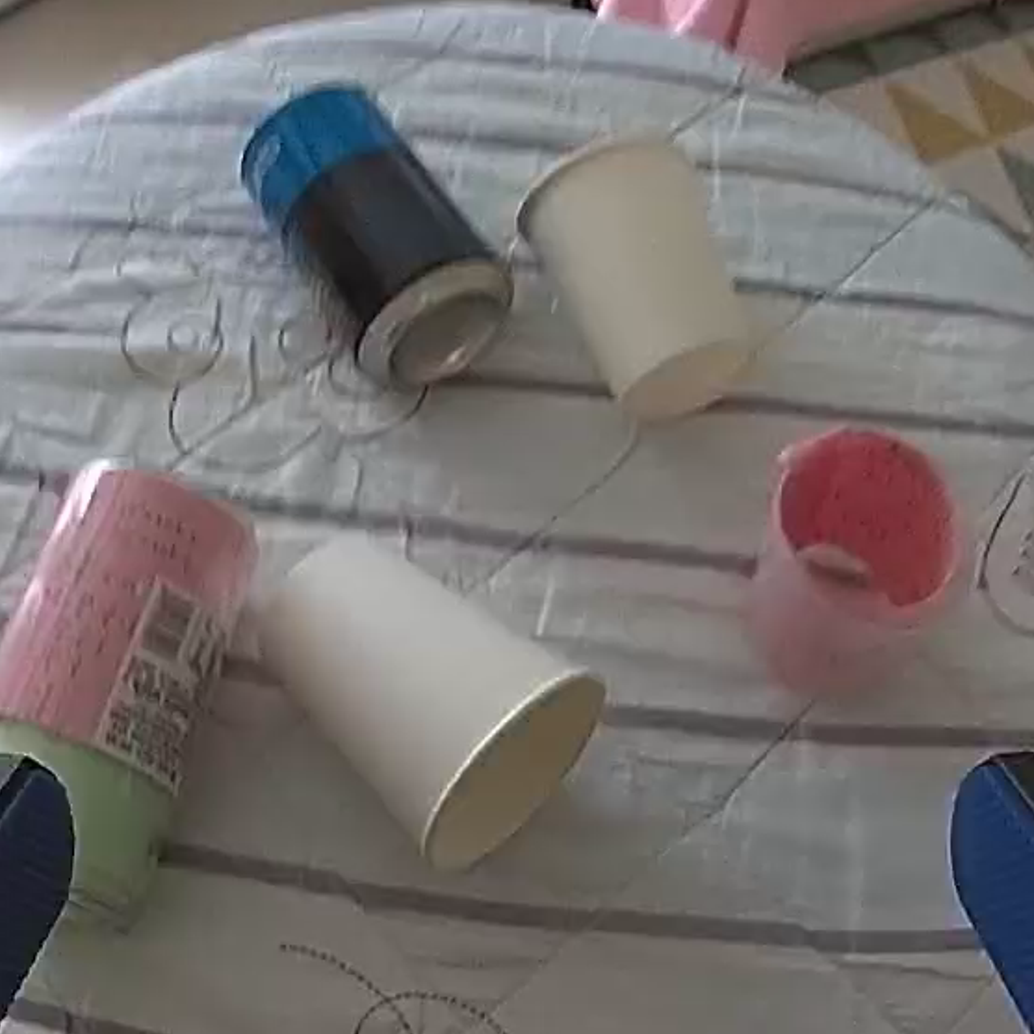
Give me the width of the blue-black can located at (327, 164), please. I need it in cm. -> around 5.5 cm
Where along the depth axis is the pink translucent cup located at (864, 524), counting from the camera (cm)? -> around 35.6 cm
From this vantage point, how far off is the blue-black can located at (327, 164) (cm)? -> around 41.5 cm
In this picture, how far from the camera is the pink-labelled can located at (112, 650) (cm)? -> around 30.8 cm
